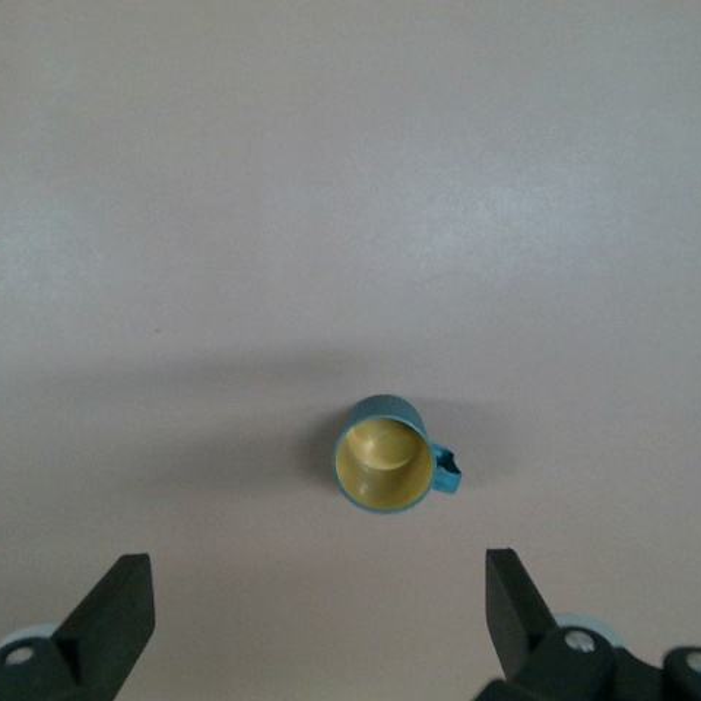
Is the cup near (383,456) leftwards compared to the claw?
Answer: No
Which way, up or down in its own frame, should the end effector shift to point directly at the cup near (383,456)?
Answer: Down
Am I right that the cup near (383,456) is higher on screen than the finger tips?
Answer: Yes
